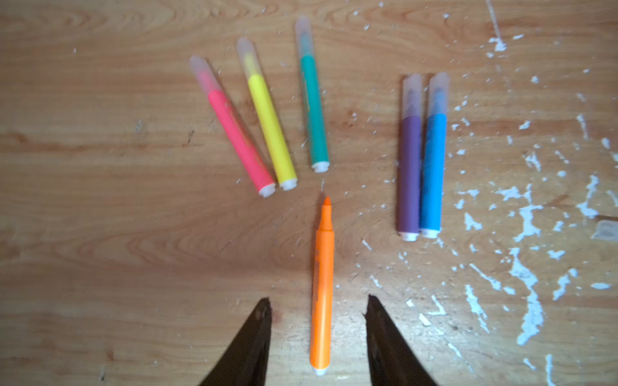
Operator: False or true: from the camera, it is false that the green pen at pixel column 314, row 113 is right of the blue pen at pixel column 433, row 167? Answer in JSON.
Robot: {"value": "true"}
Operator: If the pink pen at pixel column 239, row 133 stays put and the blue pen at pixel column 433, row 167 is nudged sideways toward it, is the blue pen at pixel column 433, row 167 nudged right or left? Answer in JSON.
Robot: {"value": "left"}
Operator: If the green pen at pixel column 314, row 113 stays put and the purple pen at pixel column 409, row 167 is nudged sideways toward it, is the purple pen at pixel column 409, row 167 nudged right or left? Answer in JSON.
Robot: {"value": "left"}
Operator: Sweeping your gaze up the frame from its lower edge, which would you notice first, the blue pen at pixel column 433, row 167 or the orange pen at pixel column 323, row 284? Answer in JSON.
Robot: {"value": "the orange pen"}
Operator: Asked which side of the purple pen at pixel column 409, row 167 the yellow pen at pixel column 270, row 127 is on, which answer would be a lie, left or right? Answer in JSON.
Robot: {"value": "right"}
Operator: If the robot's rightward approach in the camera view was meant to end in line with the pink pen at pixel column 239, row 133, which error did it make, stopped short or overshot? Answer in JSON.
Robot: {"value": "overshot"}
